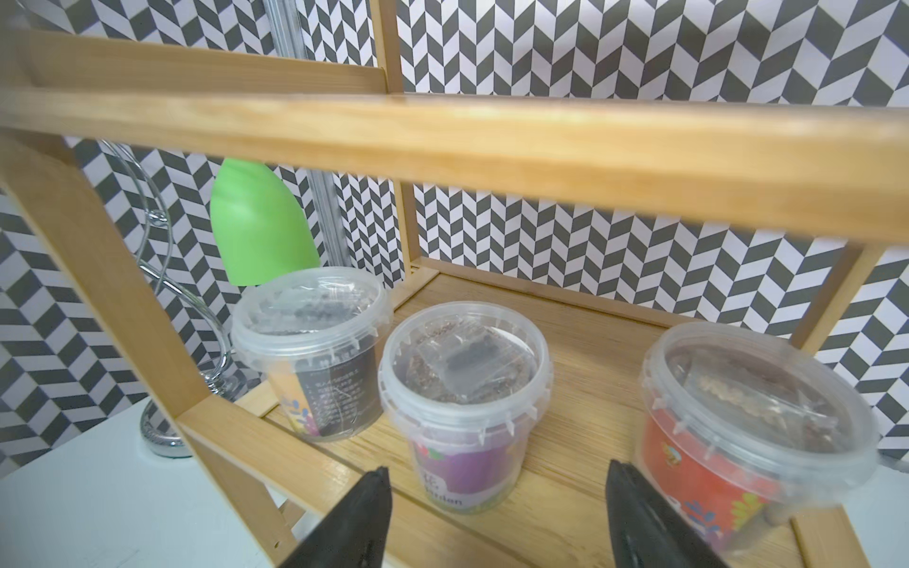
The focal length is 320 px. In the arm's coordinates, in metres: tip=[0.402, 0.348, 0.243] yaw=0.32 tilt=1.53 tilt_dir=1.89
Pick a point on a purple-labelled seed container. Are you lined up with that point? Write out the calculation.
Purple-labelled seed container: at (462, 393)
Going straight down, the gripper lands at: (482, 479)
Error right in the image ≈ -0.008 m
Error up in the image ≈ 0.028 m
Image right, in the arm's axes = (cos(yaw), sin(yaw)) = (cos(0.32), sin(0.32)) = (0.949, 0.315)
Image up, in the arm's axes = (-sin(yaw), cos(yaw)) = (-0.315, 0.949)
Move = error right · image right + error up · image up = -0.008 · (0.949, 0.315) + 0.028 · (-0.315, 0.949) = (-0.016, 0.024) m
New position = tip + move = (0.402, 0.348) + (-0.016, 0.024) = (0.386, 0.372) m
Distance to move = √((-0.016)² + 0.024²) = 0.029 m
Lined up (within 0.02 m)? 0.029 ≥ 0.02, so no
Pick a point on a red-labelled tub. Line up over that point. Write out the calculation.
Red-labelled tub: at (753, 422)
Going straight down, the gripper lands at: (482, 479)
Error right in the image ≈ 0.091 m
Error up in the image ≈ 0.017 m
Image right, in the arm's axes = (cos(yaw), sin(yaw)) = (cos(0.32), sin(0.32)) = (0.949, 0.315)
Image up, in the arm's axes = (-sin(yaw), cos(yaw)) = (-0.315, 0.949)
Move = error right · image right + error up · image up = 0.091 · (0.949, 0.315) + 0.017 · (-0.315, 0.949) = (0.081, 0.045) m
New position = tip + move = (0.402, 0.348) + (0.081, 0.045) = (0.483, 0.393) m
Distance to move = √(0.081² + 0.045²) = 0.093 m
Already lined up (within 0.02 m)? 0.093 ≥ 0.02, so no
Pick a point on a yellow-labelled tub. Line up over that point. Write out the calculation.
Yellow-labelled tub: at (316, 355)
Going straight down, the gripper lands at: (482, 479)
Error right in the image ≈ -0.071 m
Error up in the image ≈ 0.046 m
Image right, in the arm's axes = (cos(yaw), sin(yaw)) = (cos(0.32), sin(0.32)) = (0.949, 0.315)
Image up, in the arm's axes = (-sin(yaw), cos(yaw)) = (-0.315, 0.949)
Move = error right · image right + error up · image up = -0.071 · (0.949, 0.315) + 0.046 · (-0.315, 0.949) = (-0.082, 0.021) m
New position = tip + move = (0.402, 0.348) + (-0.082, 0.021) = (0.320, 0.369) m
Distance to move = √((-0.082)² + 0.021²) = 0.085 m
Already lined up (within 0.02 m)? 0.085 ≥ 0.02, so no
